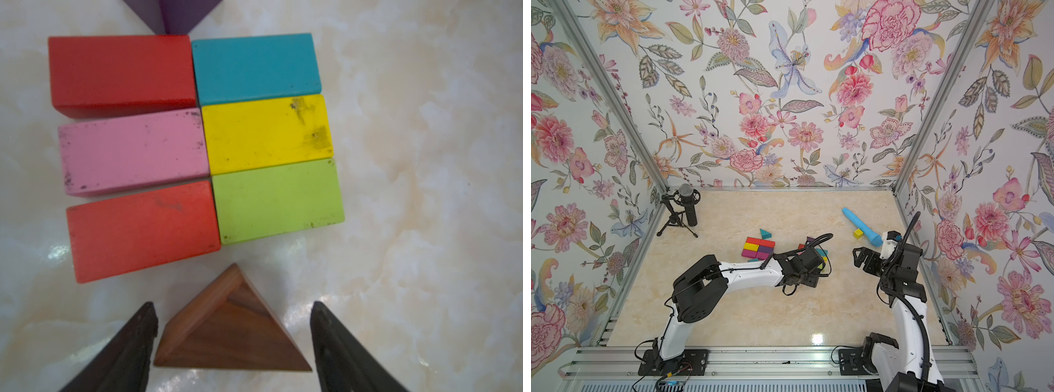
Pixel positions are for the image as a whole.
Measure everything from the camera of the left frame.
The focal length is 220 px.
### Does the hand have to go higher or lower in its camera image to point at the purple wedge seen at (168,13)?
up

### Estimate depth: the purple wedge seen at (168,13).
9.5 cm

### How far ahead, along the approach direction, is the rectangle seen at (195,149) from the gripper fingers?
3.1 cm

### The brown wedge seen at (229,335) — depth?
8.2 cm

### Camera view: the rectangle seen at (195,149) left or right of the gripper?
left

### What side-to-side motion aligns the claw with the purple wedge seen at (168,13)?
2.9 cm to the left

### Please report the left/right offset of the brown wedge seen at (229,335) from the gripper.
0.2 cm to the left

